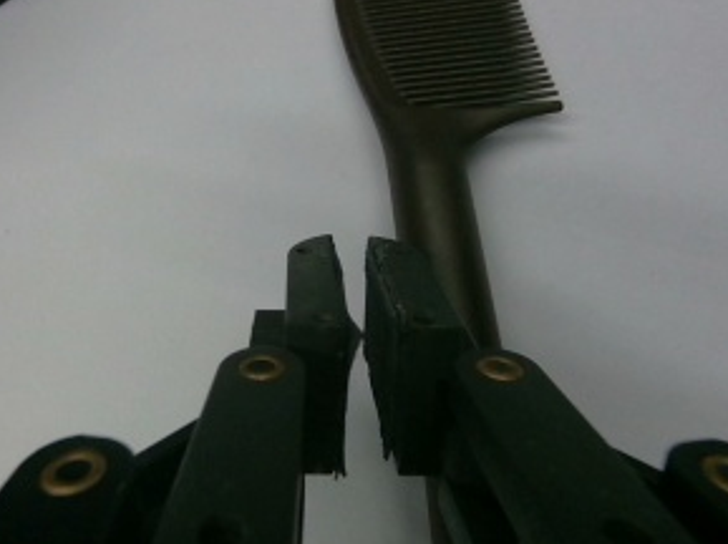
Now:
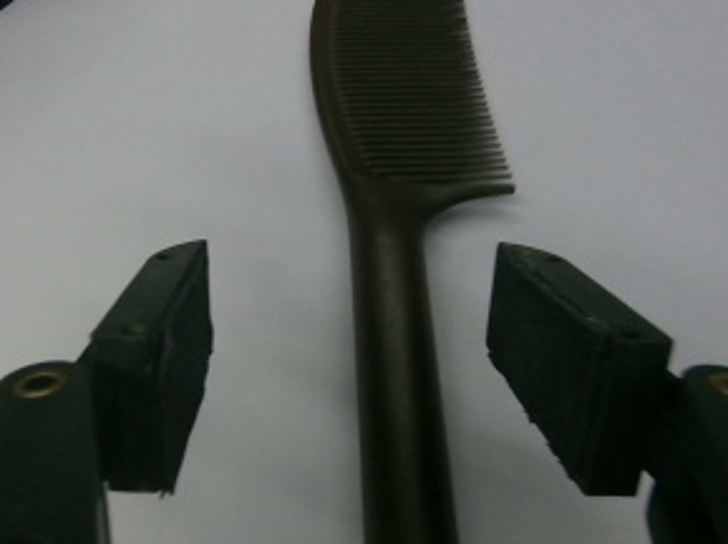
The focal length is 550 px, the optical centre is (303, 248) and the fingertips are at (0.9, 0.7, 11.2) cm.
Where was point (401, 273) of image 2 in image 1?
[444, 199]
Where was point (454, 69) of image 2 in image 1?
out of view
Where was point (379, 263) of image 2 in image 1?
[420, 191]
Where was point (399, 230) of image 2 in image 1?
[440, 156]
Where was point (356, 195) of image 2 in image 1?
[394, 127]
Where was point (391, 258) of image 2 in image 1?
[433, 184]
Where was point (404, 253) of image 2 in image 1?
[446, 178]
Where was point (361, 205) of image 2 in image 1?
[397, 135]
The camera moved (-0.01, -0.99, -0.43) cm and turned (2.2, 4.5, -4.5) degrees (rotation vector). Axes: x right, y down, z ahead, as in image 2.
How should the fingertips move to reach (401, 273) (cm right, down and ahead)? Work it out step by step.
In image 1: (444, 199)
Lens distortion: small
Corrected for the turn = (444, 199) rotated by (-2.2, -4.5, 4.5) degrees = (401, 230)
Disparity in y = 230 - 273 = -43 px
Pixels from centre = 230 - 248 = -18 px
Depth = (focal length * move down - pixels from centre * move ahead) / disparity = (550 * (-0.99) - (-18) * (-0.43)) / (-43) = (-544.5 - 7.74) / (-43) = -552.24 / (-43) = 12.8 cm
Right of the camera = (x - centre x) * depth / focal length = (401 - 303) * 12.8 / 550 = 2.3 cm
Down from the camera = (y - centre y) * depth / focal length = (273 - 248) * 12.8 / 550 = 0.6 cm
Offset = (right, down, depth) - fingertips = (2.3, 0.6, 12.8) - (0.9, 0.7, 11.2) = (1.4, -0.1, 1.6) cm
Would the fingertips close on that exact spot? no
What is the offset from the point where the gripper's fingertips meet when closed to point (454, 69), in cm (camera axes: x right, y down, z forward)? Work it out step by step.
In image 1: out of view, so can't triangulate
Depth ≈ 17.1 cm
Right of the camera = (x - centre x) * depth / focal length = (454 - 303) * 17.1 / 550 = 4.7 cm
Down from the camera = (y - centre y) * depth / focal length = (69 - 248) * 17.1 / 550 = -5.6 cm
Offset = (right, down, depth) - fingertips = (4.7, -5.6, 17.1) - (0.9, 0.7, 11.2) = (3.8, -6.3, 5.9) cm
Would the fingertips close on that exact spot? no
